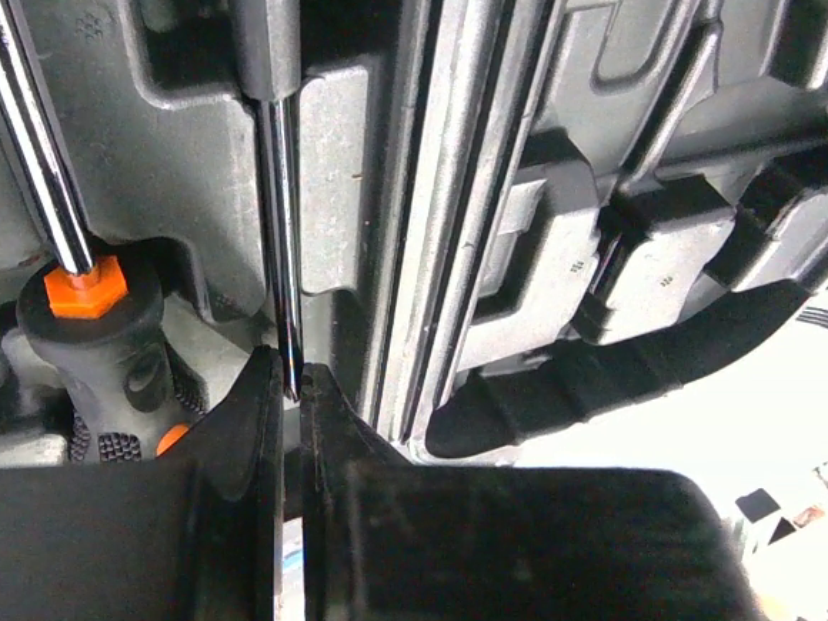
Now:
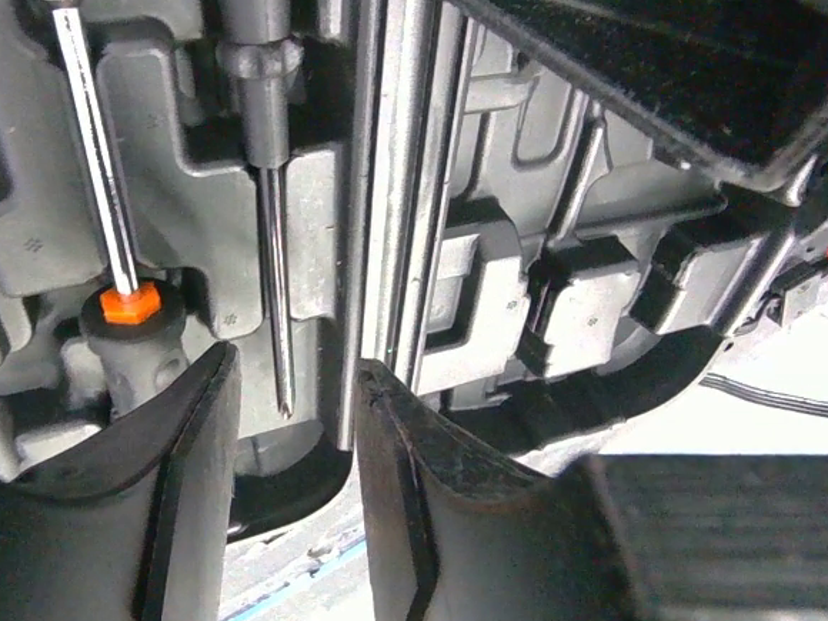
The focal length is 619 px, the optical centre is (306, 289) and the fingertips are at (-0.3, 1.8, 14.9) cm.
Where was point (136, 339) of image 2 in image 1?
[94, 341]
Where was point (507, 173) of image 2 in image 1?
[583, 96]
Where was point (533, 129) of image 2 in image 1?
[623, 36]
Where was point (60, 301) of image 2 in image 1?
out of view
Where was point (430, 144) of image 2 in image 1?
[510, 60]
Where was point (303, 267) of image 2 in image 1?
[319, 229]
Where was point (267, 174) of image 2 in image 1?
[269, 110]
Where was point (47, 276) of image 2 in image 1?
out of view
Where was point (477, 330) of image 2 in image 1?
[531, 297]
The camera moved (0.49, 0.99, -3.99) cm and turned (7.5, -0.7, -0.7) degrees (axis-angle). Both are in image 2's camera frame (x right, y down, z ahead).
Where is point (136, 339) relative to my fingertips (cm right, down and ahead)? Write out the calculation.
Same point in image 1: (94, 341)
Lens distortion: small
With the camera's turn undone = (94, 341) rotated by (-7.5, 0.7, 0.7) degrees = (97, 421)
Parallax in y = 421 - 339 = 82 px
Pixels from centre = 421 - 289 = 132 px
Depth = (focal length · move down - pixels from centre · move ahead) / parallax = (619 · 0.99 - 132 · (-3.99)) / 82 = (612.81 - (-526.68)) / 82 = 1139.49 / 82 = 13.9 cm
Right of the camera = (x - centre x) · depth / focal length = (136 - 306) · 13.9 / 619 = -3.8 cm
Down from the camera = (y - centre y) · depth / focal length = (339 - 289) · 13.9 / 619 = 1.1 cm
Offset = (right, down, depth) - fingertips = (-3.8, 1.1, 13.9) - (-0.3, 1.8, 14.9) = (-3.5, -0.7, -1.0) cm
Between the fingers? maybe
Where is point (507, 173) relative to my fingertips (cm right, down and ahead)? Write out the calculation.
Same point in image 1: (583, 96)
Lens distortion: small
With the camera's turn undone = (583, 96) rotated by (-7.5, 0.7, 0.7) degrees = (585, 184)
Parallax in x = 585 - 507 = 78 px
Pixels from centre = 585 - 306 = 279 px
Depth = (focal length · move right - pixels from centre · move ahead) / parallax = (619 · 0.49 - 279 · (-3.99)) / 78 = (303.31 - (-1113.21)) / 78 = 1416.52 / 78 = 18.2 cm
Right of the camera = (x - centre x) · depth / focal length = (507 - 306) · 18.2 / 619 = 5.9 cm
Down from the camera = (y - centre y) · depth / focal length = (173 - 289) · 18.2 / 619 = -3.4 cm
Offset = (right, down, depth) - fingertips = (5.9, -3.4, 18.2) - (-0.3, 1.8, 14.9) = (6.2, -5.2, 3.3) cm
Between the fingers? no
